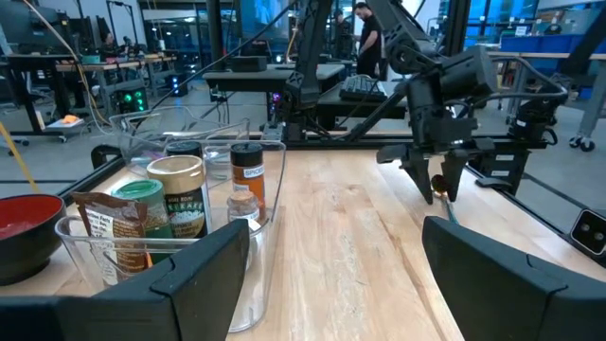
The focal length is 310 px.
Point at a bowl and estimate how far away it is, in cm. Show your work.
Pixel: (30, 212)
Edge pixels: (33, 195), (33, 275)
Apparent span = 275 - 195 = 80 px
Physical span: about 9.7 cm
Depth = focal length * physical span / apparent span = 310 * 9.7 / 80 = 37.6 cm
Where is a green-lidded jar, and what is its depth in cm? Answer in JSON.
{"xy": [144, 190], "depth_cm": 28.5}
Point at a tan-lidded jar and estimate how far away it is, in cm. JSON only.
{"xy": [177, 170], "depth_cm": 33.8}
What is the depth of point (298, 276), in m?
0.343
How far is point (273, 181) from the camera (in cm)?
58.0
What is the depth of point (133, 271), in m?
0.249
